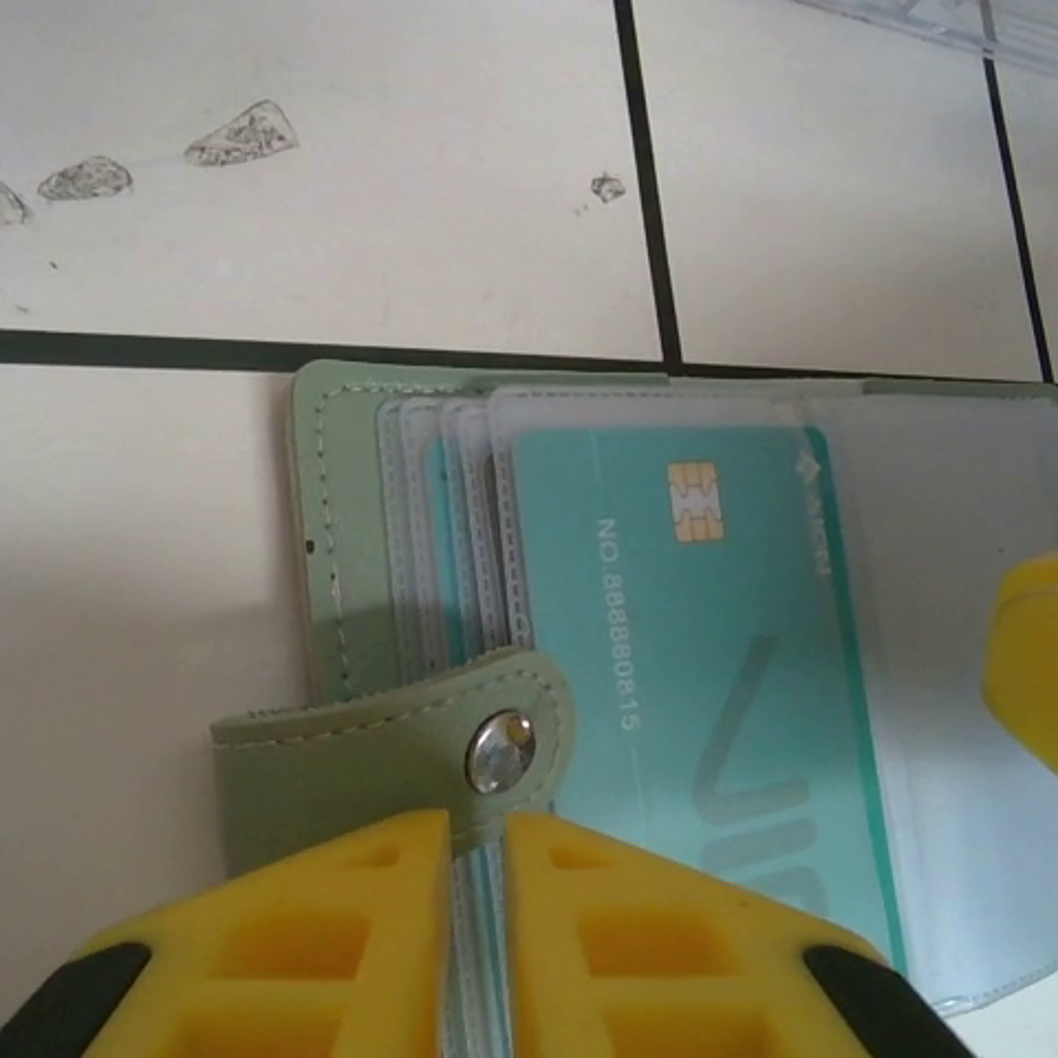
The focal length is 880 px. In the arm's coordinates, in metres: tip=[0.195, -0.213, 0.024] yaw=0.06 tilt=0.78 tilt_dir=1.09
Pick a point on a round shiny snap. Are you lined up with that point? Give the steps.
Round shiny snap: at (505, 743)
Where the gripper would land if it went straight down: (474, 850)
Offset right in the picture ≈ 0.003 m
Offset up in the picture ≈ 0.012 m
Picture right, in the arm's axes = (cos(yaw), sin(yaw)) = (cos(0.06), sin(0.06)) = (0.998, 0.060)
Picture up, in the arm's axes = (-sin(yaw), cos(yaw)) = (-0.060, 0.998)
Move = offset right × picture right + offset up × picture up = 0.003 × (0.998, 0.060) + 0.012 × (-0.060, 0.998) = (0.002, 0.012) m
Goal = tip + move = (0.195, -0.213) + (0.002, 0.012) = (0.197, -0.201) m
Distance to move = √(0.002² + 0.012²) = 0.012 m
Lined up (within 0.02 m)? 0.012 < 0.02, so yes
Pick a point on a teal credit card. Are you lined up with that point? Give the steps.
Teal credit card: at (682, 545)
Where the gripper would land if it went straight down: (474, 850)
Offset right in the picture ≈ 0.034 m
Offset up in the picture ≈ 0.037 m
Picture right, in the arm's axes = (cos(yaw), sin(yaw)) = (cos(0.06), sin(0.06)) = (0.998, 0.060)
Picture up, in the arm's axes = (-sin(yaw), cos(yaw)) = (-0.060, 0.998)
Move = offset right × picture right + offset up × picture up = 0.034 × (0.998, 0.060) + 0.037 × (-0.060, 0.998) = (0.032, 0.039) m
Goal = tip + move = (0.195, -0.213) + (0.032, 0.039) = (0.227, -0.174) m
Distance to move = √(0.032² + 0.039²) = 0.050 m
Lined up (within 0.02 m)? 0.050 ≥ 0.02, so no
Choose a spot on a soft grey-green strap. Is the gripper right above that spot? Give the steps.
Soft grey-green strap: at (305, 776)
Where the gripper would land if it went straight down: (474, 850)
Offset right in the picture ≈ -0.019 m
Offset up in the picture ≈ 0.008 m
Picture right, in the arm's axes = (cos(yaw), sin(yaw)) = (cos(0.06), sin(0.06)) = (0.998, 0.060)
Picture up, in the arm's axes = (-sin(yaw), cos(yaw)) = (-0.060, 0.998)
Move = offset right × picture right + offset up × picture up = -0.019 × (0.998, 0.060) + 0.008 × (-0.060, 0.998) = (-0.019, 0.007) m
Goal = tip + move = (0.195, -0.213) + (-0.019, 0.007) = (0.176, -0.206) m
Distance to move = √((-0.019)² + 0.007²) = 0.02025 m
Lined up (within 0.02 m)? 0.02025 ≥ 0.02, so no
